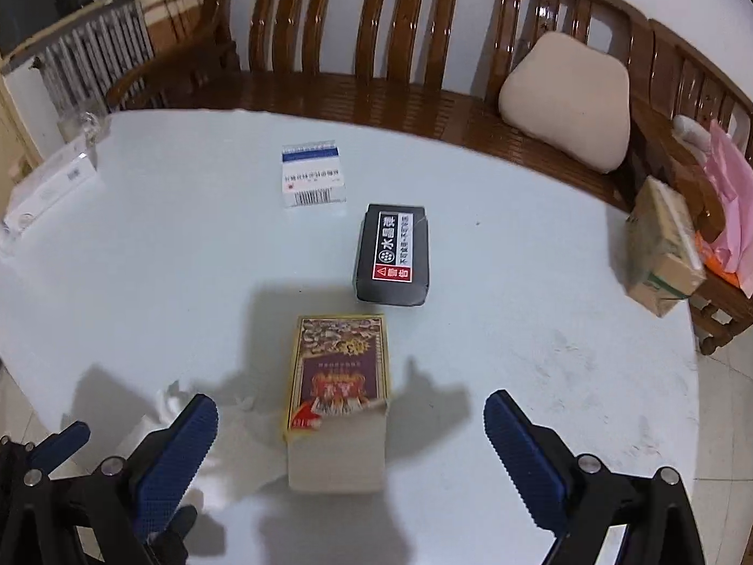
in the photo, does the beige cushion at column 567, row 100 have to go down or up to get to the black box at column 393, row 254?
down
Which way across the photo must the beige cushion at column 567, row 100 be dragged so that it reaches the black box at column 393, row 254? Answer right or left.
left
Would getting the beige cushion at column 567, row 100 to the black box at column 393, row 254 involve moving it closer to the camera or farther from the camera?
closer
Is the black box at column 393, row 254 too wide for a parallel gripper with a 10 centimetres stroke?
nope
